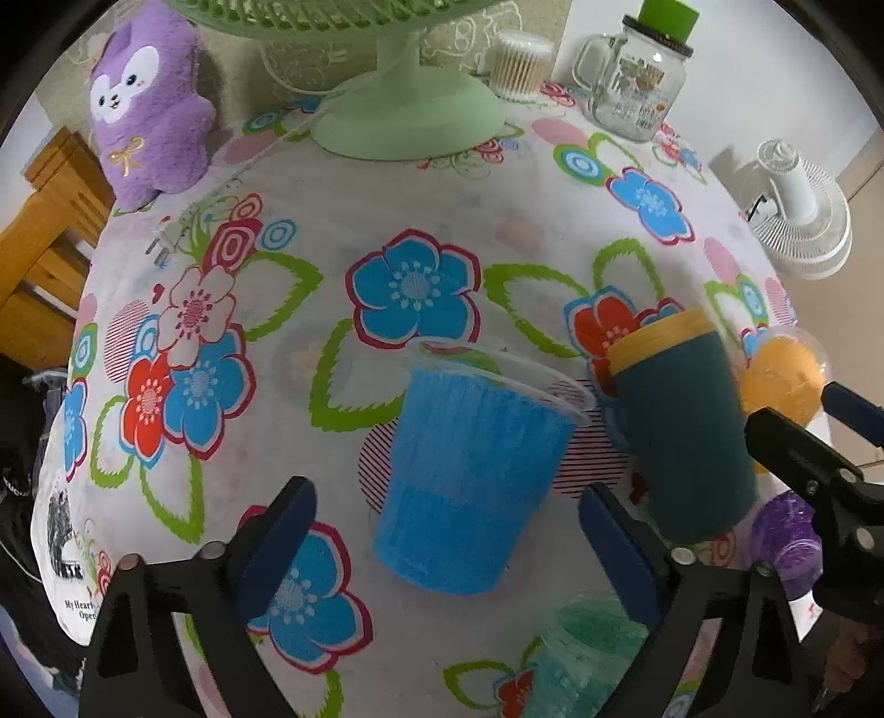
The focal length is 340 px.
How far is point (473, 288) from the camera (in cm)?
18.5
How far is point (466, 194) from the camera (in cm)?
20.5
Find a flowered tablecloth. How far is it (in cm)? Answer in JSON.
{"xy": [331, 221], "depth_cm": 19.5}
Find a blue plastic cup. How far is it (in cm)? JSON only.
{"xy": [469, 475], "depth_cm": 10.3}
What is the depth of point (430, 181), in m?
0.208
